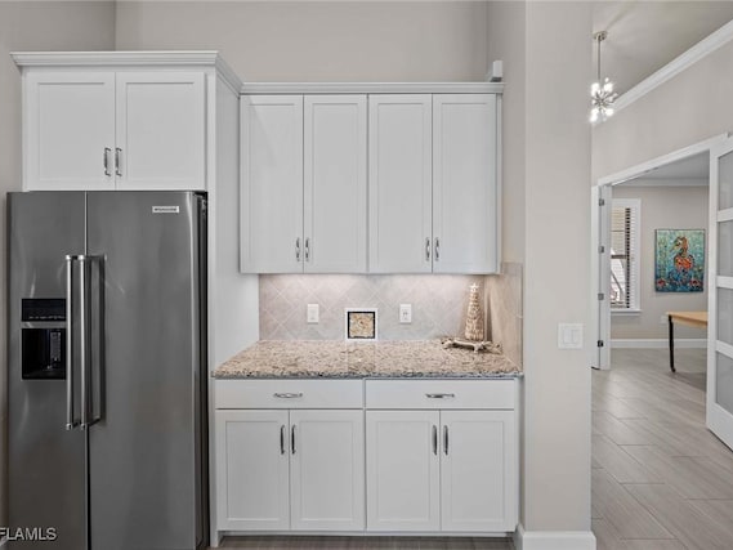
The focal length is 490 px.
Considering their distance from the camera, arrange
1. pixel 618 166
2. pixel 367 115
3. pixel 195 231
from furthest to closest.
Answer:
pixel 618 166 → pixel 367 115 → pixel 195 231

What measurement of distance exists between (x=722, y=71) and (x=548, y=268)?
3284 millimetres

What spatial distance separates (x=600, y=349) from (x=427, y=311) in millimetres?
4317

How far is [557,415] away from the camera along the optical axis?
238 centimetres

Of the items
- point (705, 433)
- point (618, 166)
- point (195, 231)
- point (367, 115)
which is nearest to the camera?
point (195, 231)

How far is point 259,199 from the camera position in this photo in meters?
2.87

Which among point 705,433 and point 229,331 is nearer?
point 229,331

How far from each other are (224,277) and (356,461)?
1.17 metres

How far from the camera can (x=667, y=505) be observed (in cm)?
291

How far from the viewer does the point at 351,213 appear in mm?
2863

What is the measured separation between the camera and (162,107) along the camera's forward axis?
249 centimetres

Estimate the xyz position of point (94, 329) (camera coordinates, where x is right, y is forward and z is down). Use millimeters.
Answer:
(-1257, 2325, 250)

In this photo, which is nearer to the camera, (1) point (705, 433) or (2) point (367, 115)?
(2) point (367, 115)

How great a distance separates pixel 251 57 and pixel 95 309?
1.93m

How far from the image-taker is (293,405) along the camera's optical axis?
8.16 feet

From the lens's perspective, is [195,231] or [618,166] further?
[618,166]

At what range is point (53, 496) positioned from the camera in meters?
2.36

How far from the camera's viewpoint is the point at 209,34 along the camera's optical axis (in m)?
3.29

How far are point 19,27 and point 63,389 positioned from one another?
5.84 ft

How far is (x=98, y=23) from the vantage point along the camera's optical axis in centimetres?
311

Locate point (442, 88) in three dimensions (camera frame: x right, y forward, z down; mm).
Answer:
(435, 2809, -1066)

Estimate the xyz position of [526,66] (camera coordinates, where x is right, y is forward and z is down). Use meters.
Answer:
(0.77, 2.34, -1.00)

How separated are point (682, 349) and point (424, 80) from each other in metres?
7.25
